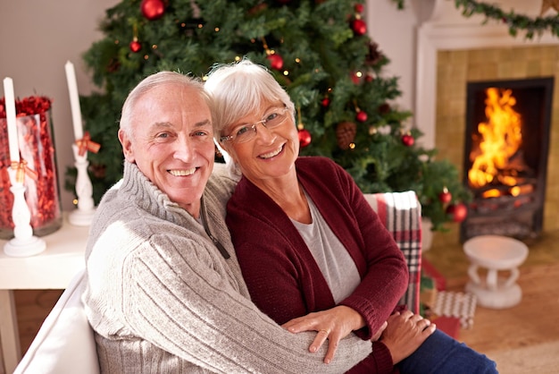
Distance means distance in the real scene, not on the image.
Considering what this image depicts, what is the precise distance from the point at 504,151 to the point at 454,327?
4.18 ft

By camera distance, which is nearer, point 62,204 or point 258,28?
point 258,28

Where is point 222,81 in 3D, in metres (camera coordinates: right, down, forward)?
(-0.14, -0.26, 1.53)

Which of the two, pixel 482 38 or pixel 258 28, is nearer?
pixel 258 28

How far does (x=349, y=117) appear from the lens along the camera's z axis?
233 cm

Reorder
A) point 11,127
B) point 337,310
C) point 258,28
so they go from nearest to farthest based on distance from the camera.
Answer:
1. point 337,310
2. point 11,127
3. point 258,28

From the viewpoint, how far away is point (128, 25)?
2307 mm

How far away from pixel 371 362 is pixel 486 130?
7.38ft

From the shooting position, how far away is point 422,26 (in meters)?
3.08

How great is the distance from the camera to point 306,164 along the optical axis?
1.72m

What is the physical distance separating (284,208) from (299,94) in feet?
2.06

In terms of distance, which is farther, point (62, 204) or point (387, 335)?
point (62, 204)

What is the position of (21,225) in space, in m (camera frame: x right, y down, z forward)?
(-0.75, 0.11, 1.82)

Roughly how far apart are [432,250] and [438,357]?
195cm

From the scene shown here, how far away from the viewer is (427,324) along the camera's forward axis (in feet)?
5.54

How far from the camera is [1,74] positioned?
282 centimetres

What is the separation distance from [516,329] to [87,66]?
83.1 inches

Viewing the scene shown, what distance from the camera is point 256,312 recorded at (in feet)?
4.20

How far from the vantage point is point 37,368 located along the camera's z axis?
109 centimetres

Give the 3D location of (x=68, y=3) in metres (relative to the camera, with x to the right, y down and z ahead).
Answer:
(-0.94, -0.81, 2.79)

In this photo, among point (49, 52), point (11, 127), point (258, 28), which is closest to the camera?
point (11, 127)

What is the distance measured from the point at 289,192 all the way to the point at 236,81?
32 cm

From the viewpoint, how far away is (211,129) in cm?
140
